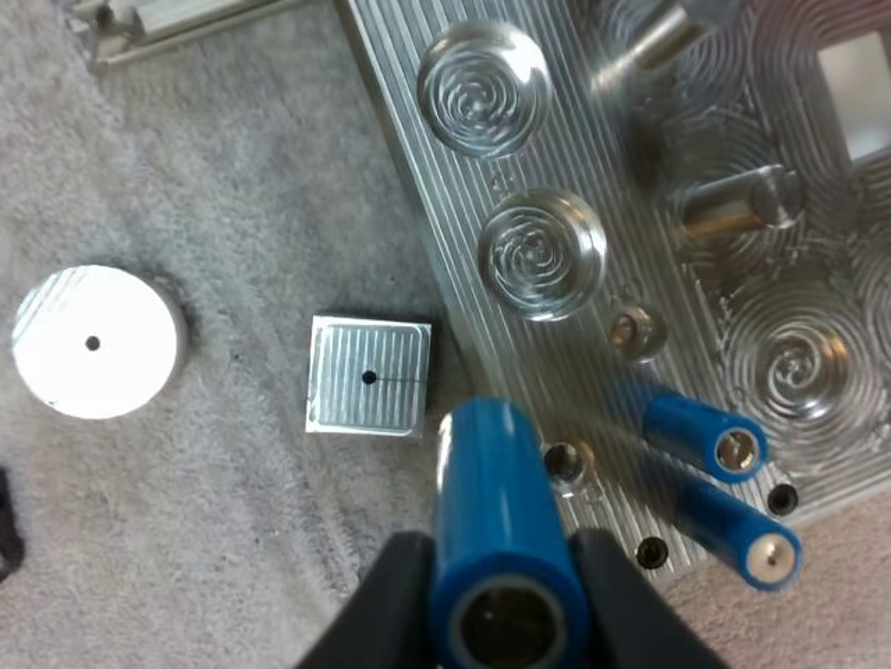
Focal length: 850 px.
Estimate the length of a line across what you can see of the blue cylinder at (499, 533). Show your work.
Actual size ≈ 1.5 cm
Endpoints: (436, 533), (563, 533)
Apparent size = 563 − 436 = 127 px
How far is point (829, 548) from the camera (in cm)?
34.1
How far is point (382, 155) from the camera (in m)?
0.31
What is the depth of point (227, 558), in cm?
31.1
